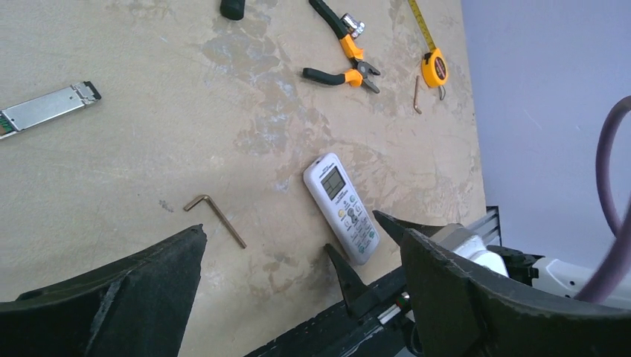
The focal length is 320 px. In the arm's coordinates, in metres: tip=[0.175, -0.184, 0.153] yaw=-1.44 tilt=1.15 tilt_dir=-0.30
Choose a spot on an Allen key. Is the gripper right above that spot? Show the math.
Allen key: at (202, 197)
Going straight down, the gripper lands at: (186, 230)
Gap right in the image ≈ 0.011 m
Gap up in the image ≈ 0.027 m
Image right, in the arm's axes = (cos(yaw), sin(yaw)) = (cos(-1.44), sin(-1.44)) = (0.130, -0.991)
Image up, in the arm's axes = (-sin(yaw), cos(yaw)) = (0.991, 0.130)
Move = gap right * image right + gap up * image up = 0.011 * (0.130, -0.991) + 0.027 * (0.991, 0.130) = (0.028, -0.007) m
Goal = tip + move = (0.175, -0.184) + (0.028, -0.007) = (0.203, -0.191) m
Length of the move = sqrt(0.028^2 + (-0.007)^2) = 0.029 m
Lined up (within 0.02 m)? 0.029 >= 0.02, so no
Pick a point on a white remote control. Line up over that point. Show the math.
White remote control: at (325, 176)
Going straight down, the gripper lands at: (186, 230)
Gap right in the image ≈ 0.131 m
Gap up in the image ≈ 0.054 m
Image right, in the arm's axes = (cos(yaw), sin(yaw)) = (cos(-1.44), sin(-1.44)) = (0.130, -0.991)
Image up, in the arm's axes = (-sin(yaw), cos(yaw)) = (0.991, 0.130)
Move = gap right * image right + gap up * image up = 0.131 * (0.130, -0.991) + 0.054 * (0.991, 0.130) = (0.071, -0.123) m
Goal = tip + move = (0.175, -0.184) + (0.071, -0.123) = (0.246, -0.307) m
Length of the move = sqrt(0.071^2 + (-0.123)^2) = 0.142 m
Already lined up (within 0.02 m)? 0.142 >= 0.02, so no
